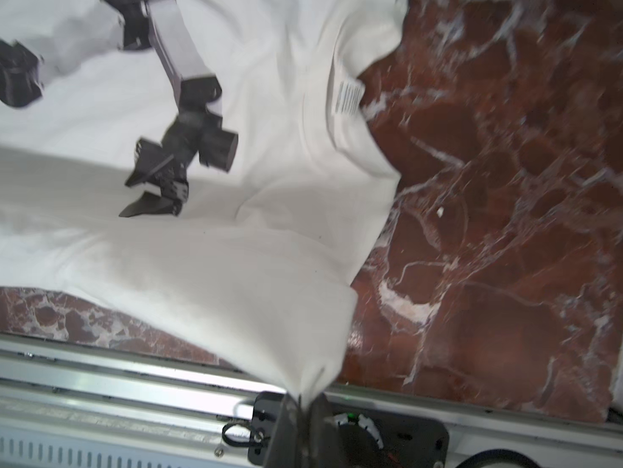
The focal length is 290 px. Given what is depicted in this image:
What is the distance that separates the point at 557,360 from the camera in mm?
296

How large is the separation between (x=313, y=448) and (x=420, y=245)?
24.7 cm

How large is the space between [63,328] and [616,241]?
563 millimetres

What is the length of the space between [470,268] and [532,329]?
0.283 feet

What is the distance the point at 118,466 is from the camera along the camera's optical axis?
29.4 cm

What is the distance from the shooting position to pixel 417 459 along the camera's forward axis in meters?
0.292

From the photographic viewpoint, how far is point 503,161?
285 mm

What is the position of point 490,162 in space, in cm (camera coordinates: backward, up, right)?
(-28.5, 6.4, 17.2)

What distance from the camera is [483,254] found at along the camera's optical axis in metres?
0.290

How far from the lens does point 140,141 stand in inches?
10.96

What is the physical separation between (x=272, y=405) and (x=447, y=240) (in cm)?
23.5

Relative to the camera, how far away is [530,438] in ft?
0.982

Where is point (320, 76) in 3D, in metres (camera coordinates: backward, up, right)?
(-0.272, 0.138, 0.008)

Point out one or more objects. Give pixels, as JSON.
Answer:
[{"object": "cloth", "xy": [169, 257]}]

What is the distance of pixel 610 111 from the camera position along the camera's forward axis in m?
0.283
